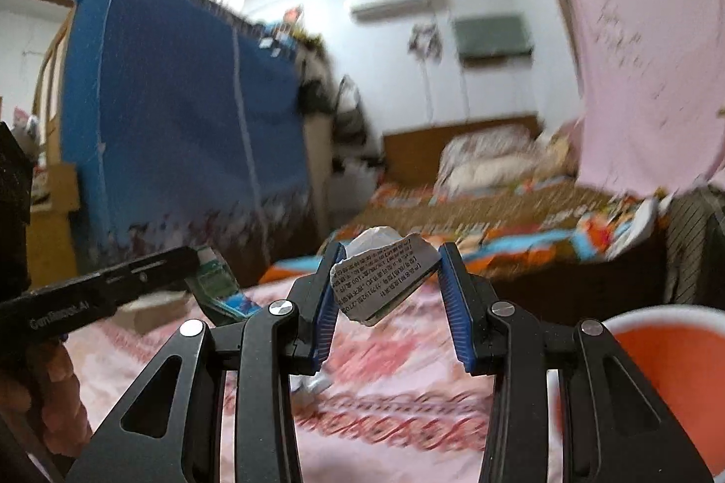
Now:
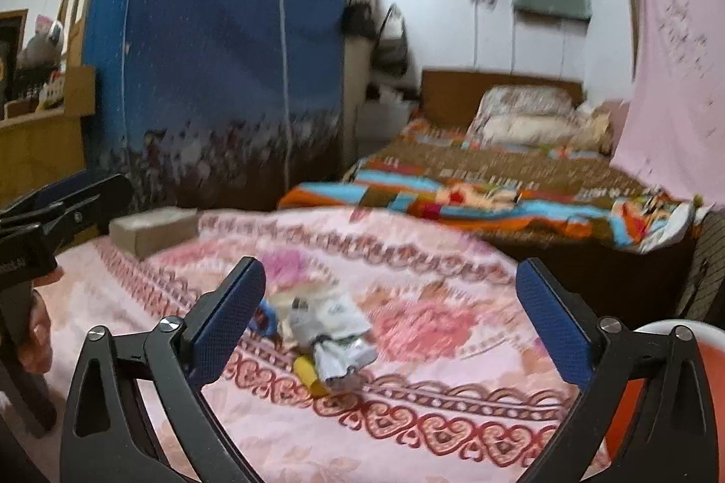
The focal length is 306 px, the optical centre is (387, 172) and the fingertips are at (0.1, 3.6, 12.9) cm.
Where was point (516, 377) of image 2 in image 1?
[444, 384]
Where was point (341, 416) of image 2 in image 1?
[301, 422]
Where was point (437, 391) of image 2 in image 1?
[376, 399]
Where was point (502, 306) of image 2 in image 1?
[438, 332]
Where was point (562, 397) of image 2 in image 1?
[485, 393]
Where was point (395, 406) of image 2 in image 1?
[342, 413]
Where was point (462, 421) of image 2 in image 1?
[392, 418]
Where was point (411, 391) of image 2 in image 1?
[356, 401]
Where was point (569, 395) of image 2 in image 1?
[491, 391]
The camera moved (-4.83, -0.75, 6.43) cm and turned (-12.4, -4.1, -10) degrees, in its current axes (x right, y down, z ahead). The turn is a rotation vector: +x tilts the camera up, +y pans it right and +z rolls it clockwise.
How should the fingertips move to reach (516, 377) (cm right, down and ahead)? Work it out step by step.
Same point in image 1: (444, 384)
Lens distortion: too large to triangulate
Depth by eye ≈ 14.5 cm
Right of the camera ≈ 8.0 cm
Down from the camera ≈ 12.7 cm
Offset = (right, down, depth) − fingertips = (8.0, 12.7, 14.5) − (0.1, 3.6, 12.9) = (7.9, 9.1, 1.6) cm
Would the fingertips close on that exact spot? no
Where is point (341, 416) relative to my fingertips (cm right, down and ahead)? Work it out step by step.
Same point in image 1: (301, 422)
Lens distortion: too large to triangulate
Depth by eye ≈ 12.3 cm
Right of the camera ≈ -2.4 cm
Down from the camera ≈ 13.1 cm
Offset = (right, down, depth) − fingertips = (-2.4, 13.1, 12.3) − (0.1, 3.6, 12.9) = (-2.5, 9.5, -0.6) cm
Would the fingertips close on that exact spot? no
